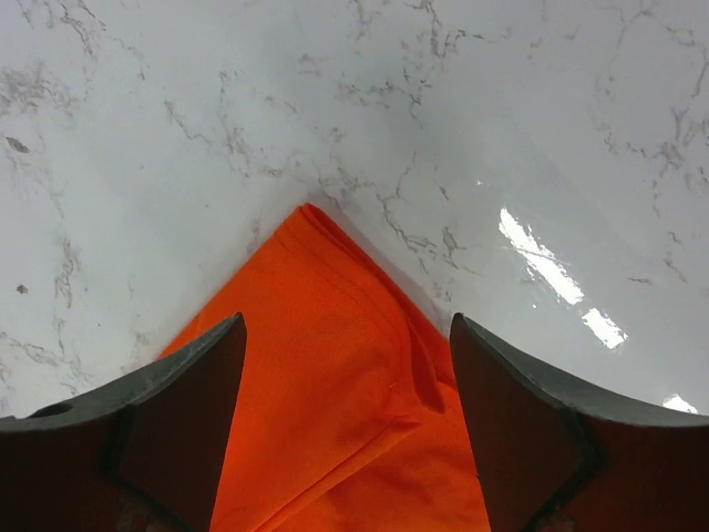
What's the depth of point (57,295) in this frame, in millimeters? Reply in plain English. Looking through the camera, point (57,295) is about 242 millimeters away.
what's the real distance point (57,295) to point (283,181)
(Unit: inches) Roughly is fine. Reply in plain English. The Euclidean distance from point (57,295) to point (283,181) measures 6 inches.
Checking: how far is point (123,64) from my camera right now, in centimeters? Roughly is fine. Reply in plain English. The estimated depth of point (123,64) from the camera is 20 centimeters.
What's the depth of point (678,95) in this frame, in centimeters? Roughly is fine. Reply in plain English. Point (678,95) has a depth from the camera of 17 centimeters.
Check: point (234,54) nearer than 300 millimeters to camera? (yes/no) yes
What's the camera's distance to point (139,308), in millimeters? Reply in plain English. Seen from the camera, point (139,308) lies at a depth of 234 millimeters.
